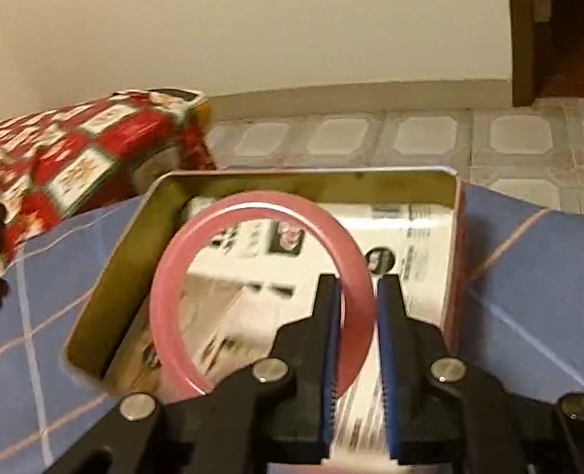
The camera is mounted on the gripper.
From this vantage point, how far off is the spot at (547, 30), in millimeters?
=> 1423 millimeters.
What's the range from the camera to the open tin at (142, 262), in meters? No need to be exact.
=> 0.27 meters.
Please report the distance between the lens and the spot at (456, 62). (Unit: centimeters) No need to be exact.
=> 116 centimeters.
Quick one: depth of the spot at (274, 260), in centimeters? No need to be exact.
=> 26 centimeters.
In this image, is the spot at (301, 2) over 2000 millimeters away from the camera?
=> No.
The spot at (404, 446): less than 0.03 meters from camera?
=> No.
